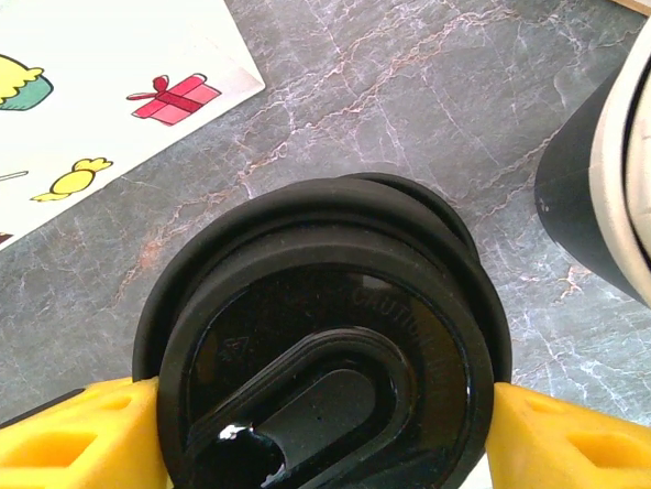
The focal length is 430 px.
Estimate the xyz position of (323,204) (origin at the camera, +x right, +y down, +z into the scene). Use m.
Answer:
(0.000, -0.009, 0.092)

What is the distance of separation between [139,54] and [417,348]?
0.12 meters

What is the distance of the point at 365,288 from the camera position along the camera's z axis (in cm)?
8.4

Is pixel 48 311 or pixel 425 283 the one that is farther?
pixel 48 311

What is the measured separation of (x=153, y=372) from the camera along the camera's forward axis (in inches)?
3.90

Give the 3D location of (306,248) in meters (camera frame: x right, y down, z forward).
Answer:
(-0.004, 0.001, 0.081)

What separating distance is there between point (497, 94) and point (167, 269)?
0.485ft

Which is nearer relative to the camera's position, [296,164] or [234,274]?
[234,274]

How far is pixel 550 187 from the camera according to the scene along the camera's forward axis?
13.2 centimetres

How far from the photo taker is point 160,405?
0.08 meters

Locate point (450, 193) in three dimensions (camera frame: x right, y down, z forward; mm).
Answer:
(53, -22, 181)

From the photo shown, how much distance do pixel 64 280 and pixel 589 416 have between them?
241 millimetres

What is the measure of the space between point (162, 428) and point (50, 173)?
0.471 ft

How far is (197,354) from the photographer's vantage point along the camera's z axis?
3.38 inches

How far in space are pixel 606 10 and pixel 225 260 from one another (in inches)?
6.93

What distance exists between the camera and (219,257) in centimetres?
9.4

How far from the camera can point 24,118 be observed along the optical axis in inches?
5.51

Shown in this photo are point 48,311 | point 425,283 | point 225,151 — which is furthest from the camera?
point 48,311

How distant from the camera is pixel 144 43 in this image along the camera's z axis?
5.24 inches

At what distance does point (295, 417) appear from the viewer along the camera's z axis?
3.43 inches

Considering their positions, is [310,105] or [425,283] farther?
[310,105]

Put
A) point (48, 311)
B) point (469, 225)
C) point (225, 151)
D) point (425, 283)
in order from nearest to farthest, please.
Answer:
point (425, 283) → point (469, 225) → point (225, 151) → point (48, 311)

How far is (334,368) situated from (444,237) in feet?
0.12
